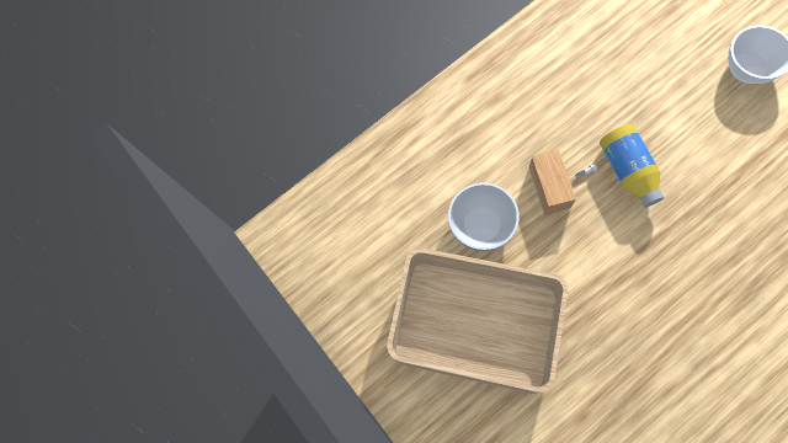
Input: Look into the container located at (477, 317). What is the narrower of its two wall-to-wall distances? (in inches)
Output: 6 inches
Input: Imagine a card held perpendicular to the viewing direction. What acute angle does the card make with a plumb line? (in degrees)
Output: 72 degrees
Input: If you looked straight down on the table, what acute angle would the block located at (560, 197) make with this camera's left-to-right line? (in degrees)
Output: 77 degrees
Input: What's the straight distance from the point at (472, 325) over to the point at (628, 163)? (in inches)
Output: 13 inches
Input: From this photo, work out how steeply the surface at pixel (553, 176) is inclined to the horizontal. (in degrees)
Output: 0 degrees
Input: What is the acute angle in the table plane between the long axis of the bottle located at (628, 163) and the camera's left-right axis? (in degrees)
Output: 69 degrees
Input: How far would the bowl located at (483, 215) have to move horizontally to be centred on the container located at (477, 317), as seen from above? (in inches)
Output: 6 inches
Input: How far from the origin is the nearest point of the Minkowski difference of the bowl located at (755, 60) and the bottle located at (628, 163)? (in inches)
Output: 7 inches
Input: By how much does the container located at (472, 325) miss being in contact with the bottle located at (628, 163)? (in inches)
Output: 7 inches
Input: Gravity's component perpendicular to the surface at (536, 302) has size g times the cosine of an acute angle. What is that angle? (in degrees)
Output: 0 degrees
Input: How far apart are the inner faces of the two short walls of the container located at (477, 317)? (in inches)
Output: 8 inches
